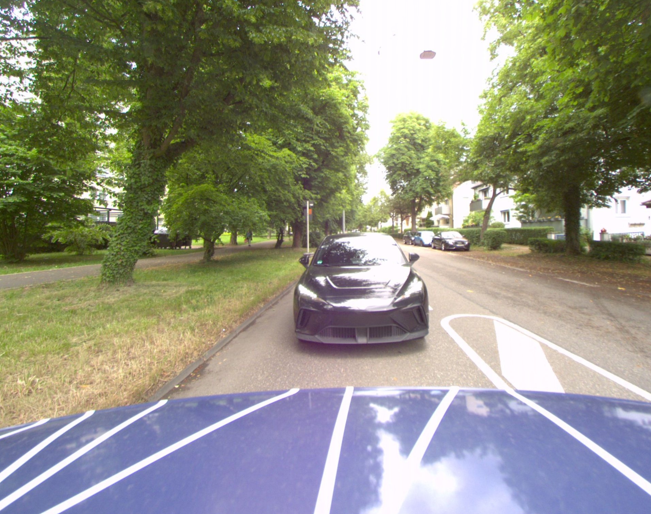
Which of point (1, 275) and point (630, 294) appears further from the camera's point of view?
point (1, 275)

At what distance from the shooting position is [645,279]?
28.6 feet

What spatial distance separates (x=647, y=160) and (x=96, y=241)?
30315 millimetres

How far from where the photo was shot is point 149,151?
619cm

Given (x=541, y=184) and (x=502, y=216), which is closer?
(x=541, y=184)

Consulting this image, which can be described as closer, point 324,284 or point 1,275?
point 324,284

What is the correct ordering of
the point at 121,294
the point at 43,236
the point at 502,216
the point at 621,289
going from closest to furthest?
the point at 121,294 → the point at 621,289 → the point at 43,236 → the point at 502,216

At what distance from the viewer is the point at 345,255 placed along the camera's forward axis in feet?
23.0

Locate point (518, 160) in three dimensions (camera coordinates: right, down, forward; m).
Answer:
(9.73, -4.83, 14.42)

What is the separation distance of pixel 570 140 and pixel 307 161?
11.2 m

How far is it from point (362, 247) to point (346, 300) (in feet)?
5.10

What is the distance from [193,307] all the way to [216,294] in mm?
1122

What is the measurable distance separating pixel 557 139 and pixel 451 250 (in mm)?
12952

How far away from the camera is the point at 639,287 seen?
25.6 ft

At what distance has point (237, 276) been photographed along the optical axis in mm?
10358

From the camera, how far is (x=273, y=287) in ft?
28.3

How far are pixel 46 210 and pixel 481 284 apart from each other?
1602cm

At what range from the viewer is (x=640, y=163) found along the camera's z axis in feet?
35.5

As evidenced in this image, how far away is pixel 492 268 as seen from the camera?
39.5 ft

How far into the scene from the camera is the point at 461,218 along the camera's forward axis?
146 feet

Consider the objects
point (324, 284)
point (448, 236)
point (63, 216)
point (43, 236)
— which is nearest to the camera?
point (324, 284)

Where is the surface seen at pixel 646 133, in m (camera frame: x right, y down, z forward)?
(11.05, -4.22, 9.45)

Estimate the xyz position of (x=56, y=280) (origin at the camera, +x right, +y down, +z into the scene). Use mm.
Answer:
(-7693, 631, 9759)
